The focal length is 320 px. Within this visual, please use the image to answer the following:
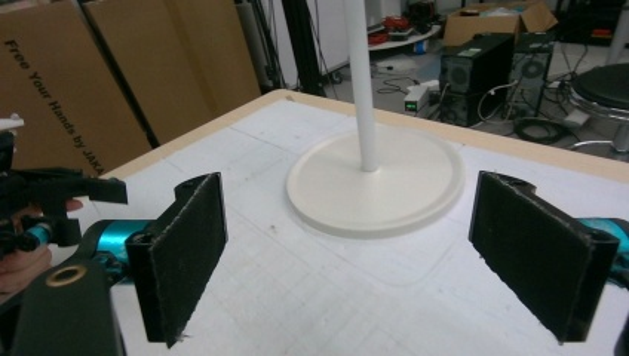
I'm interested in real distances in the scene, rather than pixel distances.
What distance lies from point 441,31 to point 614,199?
299.2cm

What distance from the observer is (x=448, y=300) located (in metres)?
0.245

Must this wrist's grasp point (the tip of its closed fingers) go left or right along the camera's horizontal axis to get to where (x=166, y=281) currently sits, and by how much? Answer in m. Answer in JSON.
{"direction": "left", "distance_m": 0.040}

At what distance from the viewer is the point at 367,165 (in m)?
0.379

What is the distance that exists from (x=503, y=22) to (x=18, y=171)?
8.562 ft

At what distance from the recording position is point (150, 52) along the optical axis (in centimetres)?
172.5

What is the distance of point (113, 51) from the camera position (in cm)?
161.8

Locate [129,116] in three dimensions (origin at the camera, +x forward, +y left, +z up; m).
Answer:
(1.764, 1.014, 0.337)

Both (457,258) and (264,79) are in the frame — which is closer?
(457,258)

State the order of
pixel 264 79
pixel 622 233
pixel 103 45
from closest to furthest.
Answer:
pixel 622 233 < pixel 103 45 < pixel 264 79

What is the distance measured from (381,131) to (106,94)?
1.720 m

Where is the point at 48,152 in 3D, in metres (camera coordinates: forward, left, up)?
(1.592, 1.324, 0.127)

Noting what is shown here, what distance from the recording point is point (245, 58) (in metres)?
2.072

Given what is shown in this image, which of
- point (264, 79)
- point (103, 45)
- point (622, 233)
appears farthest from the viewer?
point (264, 79)

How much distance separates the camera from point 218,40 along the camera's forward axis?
75.93 inches

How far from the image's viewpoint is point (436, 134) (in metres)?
0.458

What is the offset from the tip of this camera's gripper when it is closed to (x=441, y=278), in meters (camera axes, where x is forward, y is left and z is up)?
(0.150, -0.095, -0.075)

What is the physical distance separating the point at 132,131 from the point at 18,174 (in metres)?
1.692

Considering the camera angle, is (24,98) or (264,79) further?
(264,79)

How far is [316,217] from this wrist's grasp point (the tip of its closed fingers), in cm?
22.6

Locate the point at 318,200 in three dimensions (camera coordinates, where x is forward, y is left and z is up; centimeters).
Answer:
(35.7, -0.4, -2.6)

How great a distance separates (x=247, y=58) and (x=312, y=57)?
81.3 cm

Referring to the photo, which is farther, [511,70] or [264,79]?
[264,79]

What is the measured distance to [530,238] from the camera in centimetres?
7.2

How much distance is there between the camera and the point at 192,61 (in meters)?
1.873

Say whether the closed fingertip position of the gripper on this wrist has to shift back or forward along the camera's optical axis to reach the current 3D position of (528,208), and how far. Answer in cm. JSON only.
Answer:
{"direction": "back", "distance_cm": 4.0}

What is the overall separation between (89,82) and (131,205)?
1.528 m
